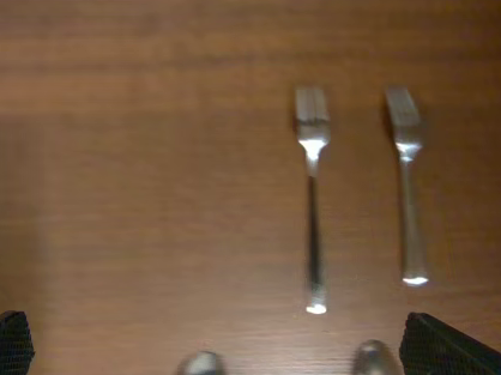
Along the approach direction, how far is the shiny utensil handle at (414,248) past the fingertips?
Approx. 0.238 metres

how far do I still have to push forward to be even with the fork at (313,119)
Approx. 0.278 metres

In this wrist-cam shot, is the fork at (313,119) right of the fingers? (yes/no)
Yes

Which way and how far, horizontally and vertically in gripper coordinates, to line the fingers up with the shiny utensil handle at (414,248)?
0.188 metres to the right and 0.131 metres down

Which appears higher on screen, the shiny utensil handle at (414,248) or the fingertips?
The shiny utensil handle at (414,248)

